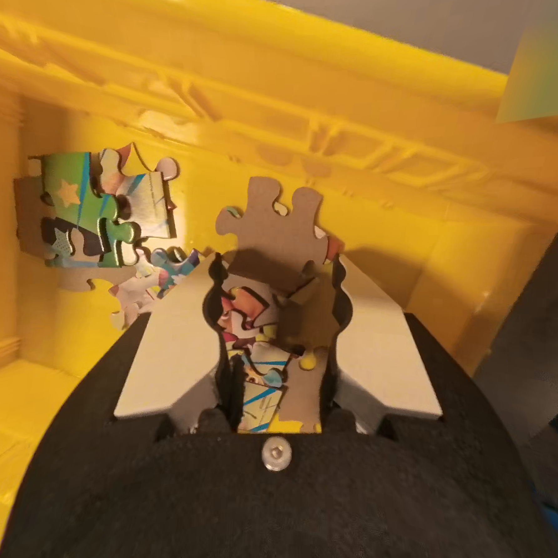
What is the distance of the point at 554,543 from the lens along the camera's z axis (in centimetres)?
99.3

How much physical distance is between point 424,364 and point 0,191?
0.240 m

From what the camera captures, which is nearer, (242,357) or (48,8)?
(48,8)

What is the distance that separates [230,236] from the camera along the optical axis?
159 mm

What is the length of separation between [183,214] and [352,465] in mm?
153

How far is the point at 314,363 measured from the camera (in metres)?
0.176

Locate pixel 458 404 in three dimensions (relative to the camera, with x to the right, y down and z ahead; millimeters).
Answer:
(45, 31, 62)

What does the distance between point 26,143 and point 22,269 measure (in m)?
0.082

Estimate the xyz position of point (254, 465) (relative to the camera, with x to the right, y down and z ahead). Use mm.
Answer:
(-5, 36, 48)

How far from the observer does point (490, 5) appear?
0.125 metres

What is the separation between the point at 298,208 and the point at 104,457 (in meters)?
0.134

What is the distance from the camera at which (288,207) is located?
153mm

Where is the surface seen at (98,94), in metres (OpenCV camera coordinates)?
(-0.079, -0.081, 0.112)

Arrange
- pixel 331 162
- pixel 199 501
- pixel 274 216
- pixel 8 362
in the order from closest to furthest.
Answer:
pixel 199 501, pixel 331 162, pixel 274 216, pixel 8 362

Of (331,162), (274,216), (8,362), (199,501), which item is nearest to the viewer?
(199,501)

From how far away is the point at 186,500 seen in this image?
0.043 m

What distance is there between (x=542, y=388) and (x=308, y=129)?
22.8 centimetres

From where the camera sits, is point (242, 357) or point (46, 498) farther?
point (242, 357)

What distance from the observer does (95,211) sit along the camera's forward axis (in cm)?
15.2

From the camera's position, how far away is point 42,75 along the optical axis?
0.109 m

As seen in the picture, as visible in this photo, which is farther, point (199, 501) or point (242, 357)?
point (242, 357)

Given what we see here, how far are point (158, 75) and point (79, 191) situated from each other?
112mm

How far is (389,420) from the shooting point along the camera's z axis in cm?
6.1
